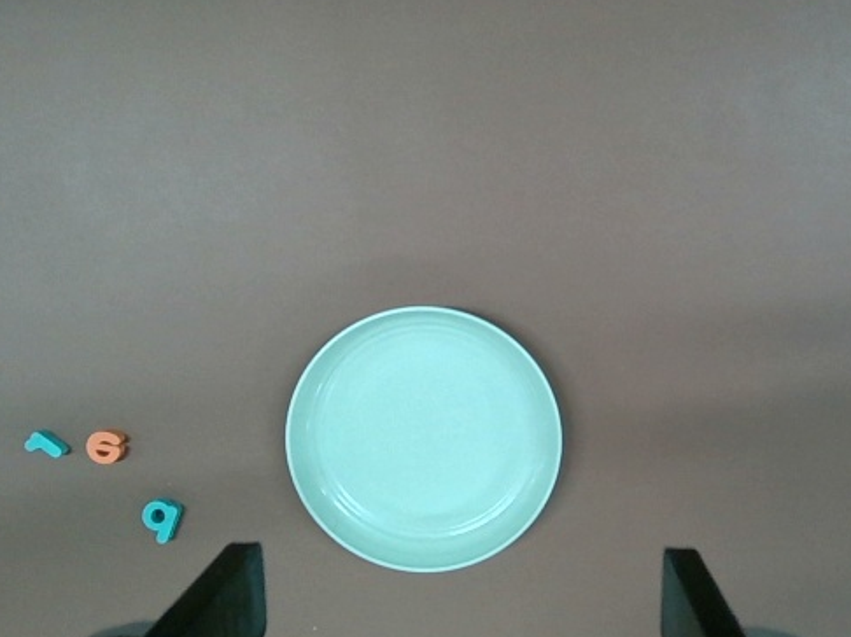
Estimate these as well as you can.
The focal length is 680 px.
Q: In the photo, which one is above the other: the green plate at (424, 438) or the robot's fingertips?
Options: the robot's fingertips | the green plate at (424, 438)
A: the green plate at (424, 438)
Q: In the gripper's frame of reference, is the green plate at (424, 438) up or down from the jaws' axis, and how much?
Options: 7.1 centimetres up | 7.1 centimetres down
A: 7.1 centimetres down
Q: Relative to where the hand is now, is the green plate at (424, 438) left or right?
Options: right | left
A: left
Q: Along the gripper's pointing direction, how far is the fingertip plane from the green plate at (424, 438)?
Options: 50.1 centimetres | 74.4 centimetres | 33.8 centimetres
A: 33.8 centimetres
